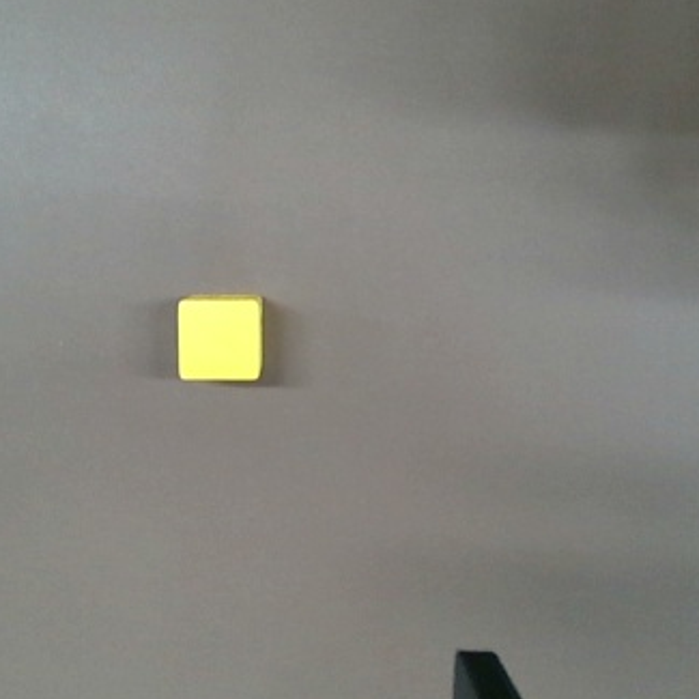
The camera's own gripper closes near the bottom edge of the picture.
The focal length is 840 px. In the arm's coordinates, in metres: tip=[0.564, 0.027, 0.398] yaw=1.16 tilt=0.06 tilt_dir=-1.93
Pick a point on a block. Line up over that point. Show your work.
Block: pixel (216, 323)
Going straight down, the gripper lands at: (288, 387)
Gap right in the image ≈ -0.042 m
Gap up in the image ≈ 0.046 m
Image right, in the arm's axes = (cos(yaw), sin(yaw)) = (cos(1.16), sin(1.16)) = (0.399, 0.917)
Image up, in the arm's axes = (-sin(yaw), cos(yaw)) = (-0.917, 0.399)
Move = gap right · image right + gap up · image up = -0.042 · (0.399, 0.917) + 0.046 · (-0.917, 0.399) = (-0.059, -0.020) m
Target = tip + move = (0.564, 0.027) + (-0.059, -0.020) = (0.505, 0.007) m
Distance to move = √((-0.059)² + (-0.020)²) = 0.062 m
Lined up to begin with (within 0.02 m)? 0.062 ≥ 0.02, so no
